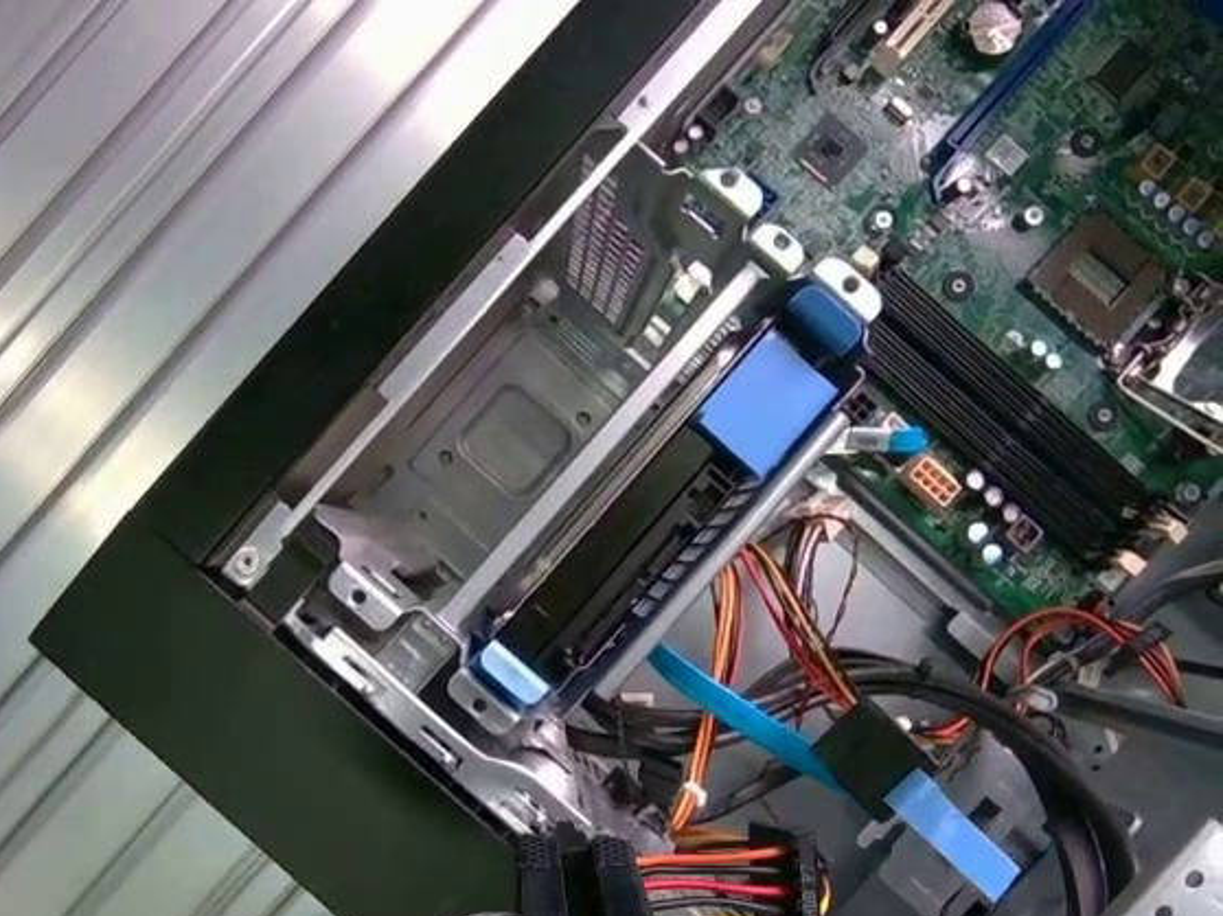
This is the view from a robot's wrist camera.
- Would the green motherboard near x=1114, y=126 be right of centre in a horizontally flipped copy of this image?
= no
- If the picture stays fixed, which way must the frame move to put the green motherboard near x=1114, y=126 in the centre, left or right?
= right
